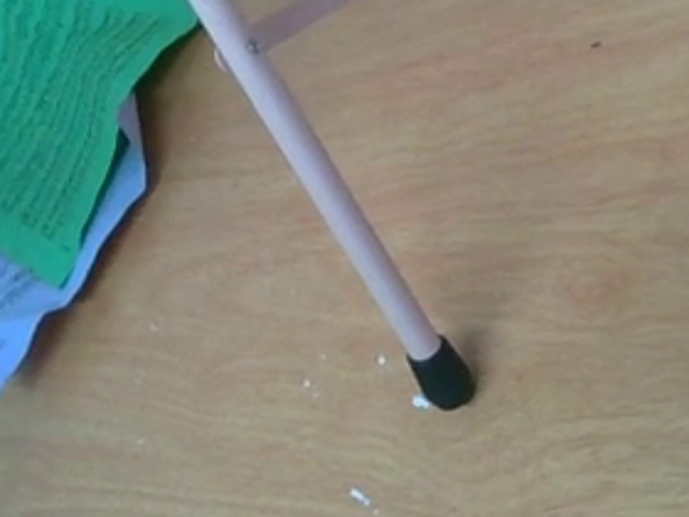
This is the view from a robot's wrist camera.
Less than 0.33 m from the camera: is that where the sheets at <40, 129> is? -> nope
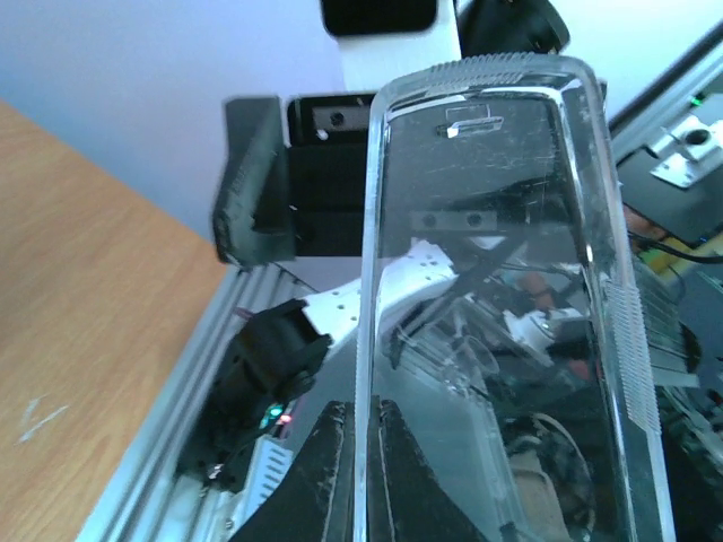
Less than 0.5 m from the camera: is that where the spot at <269, 274> is? -> nope
